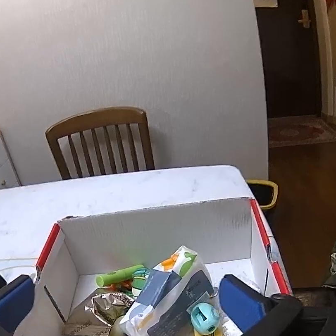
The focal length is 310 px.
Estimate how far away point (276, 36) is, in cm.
233.0
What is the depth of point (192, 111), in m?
1.327
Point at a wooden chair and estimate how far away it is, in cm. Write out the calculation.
Position in the image: (101, 142)
Opposite edges: (49, 148), (150, 136)
Apparent size = √((150 − 49)² + (148 − 136)²) = 102 px
True size ≈ 44.7 cm
Depth = focal length × true size ÷ apparent size = 310 × 44.7 ÷ 102 = 135.9 cm
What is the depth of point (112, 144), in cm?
137.9
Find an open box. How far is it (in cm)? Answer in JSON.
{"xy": [257, 232], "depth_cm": 35.3}
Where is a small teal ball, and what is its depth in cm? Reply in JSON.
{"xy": [205, 318], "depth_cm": 31.3}
